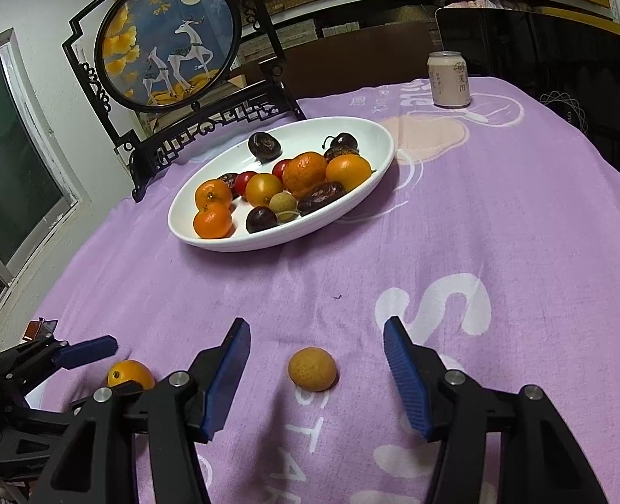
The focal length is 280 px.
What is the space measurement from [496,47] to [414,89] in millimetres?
2757

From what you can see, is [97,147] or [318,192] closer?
[318,192]

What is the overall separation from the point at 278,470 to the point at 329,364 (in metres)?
0.07

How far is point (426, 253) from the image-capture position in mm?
183

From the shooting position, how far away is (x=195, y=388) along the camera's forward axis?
7.4cm

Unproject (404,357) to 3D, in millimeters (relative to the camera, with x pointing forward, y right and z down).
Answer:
(91, 33, 37)

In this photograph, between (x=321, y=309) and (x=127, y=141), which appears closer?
(x=321, y=309)

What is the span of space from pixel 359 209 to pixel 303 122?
0.20m

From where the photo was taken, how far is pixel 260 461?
0.391ft

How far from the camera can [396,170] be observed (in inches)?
10.78

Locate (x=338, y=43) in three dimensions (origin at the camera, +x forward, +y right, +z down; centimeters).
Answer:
(92.3, 10.9, -84.9)

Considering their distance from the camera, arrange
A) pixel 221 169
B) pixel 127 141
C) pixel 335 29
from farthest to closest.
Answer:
pixel 335 29
pixel 127 141
pixel 221 169

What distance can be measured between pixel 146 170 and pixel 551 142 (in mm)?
730

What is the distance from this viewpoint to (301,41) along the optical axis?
0.98m

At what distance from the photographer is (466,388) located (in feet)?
0.22

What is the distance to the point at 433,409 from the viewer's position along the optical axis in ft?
0.21

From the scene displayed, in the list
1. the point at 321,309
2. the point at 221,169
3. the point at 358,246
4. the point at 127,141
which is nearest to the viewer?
the point at 321,309

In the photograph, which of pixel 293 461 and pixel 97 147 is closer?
pixel 293 461

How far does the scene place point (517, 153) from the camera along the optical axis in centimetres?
22.6

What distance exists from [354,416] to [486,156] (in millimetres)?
268

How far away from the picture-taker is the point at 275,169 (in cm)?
28.9

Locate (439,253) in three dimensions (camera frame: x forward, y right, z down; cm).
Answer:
(17.8, 8.8, 0.1)
